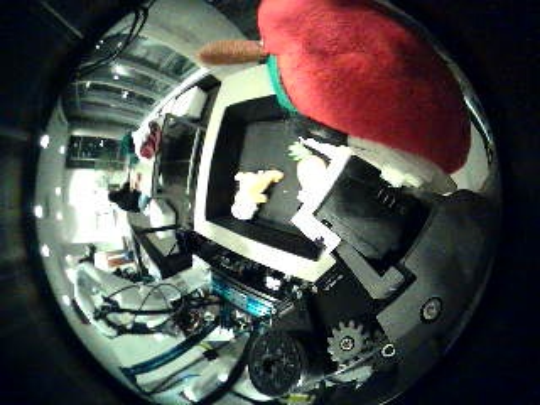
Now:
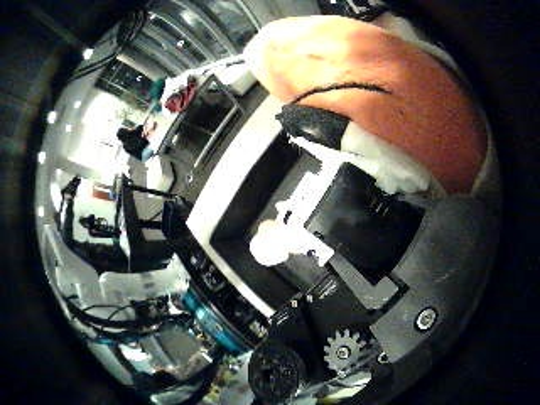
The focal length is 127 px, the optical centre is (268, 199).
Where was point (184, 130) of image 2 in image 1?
[165, 169]
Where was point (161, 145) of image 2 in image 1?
[152, 189]
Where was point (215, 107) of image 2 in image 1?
[181, 138]
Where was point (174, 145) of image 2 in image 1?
[163, 186]
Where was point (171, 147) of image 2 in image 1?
[161, 189]
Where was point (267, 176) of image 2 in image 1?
[224, 164]
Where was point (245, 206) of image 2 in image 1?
[219, 188]
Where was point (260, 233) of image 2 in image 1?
[235, 201]
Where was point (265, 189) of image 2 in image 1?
[229, 173]
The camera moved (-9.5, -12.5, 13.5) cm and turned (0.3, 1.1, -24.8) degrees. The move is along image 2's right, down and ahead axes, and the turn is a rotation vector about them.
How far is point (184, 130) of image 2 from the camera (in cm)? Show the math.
Same point in image 1: (165, 169)
Lens distortion: too large to triangulate
Depth by eye ≈ 192.2 cm
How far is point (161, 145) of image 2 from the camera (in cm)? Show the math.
Same point in image 1: (152, 189)
Lens distortion: too large to triangulate
Depth by eye ≈ 89.2 cm
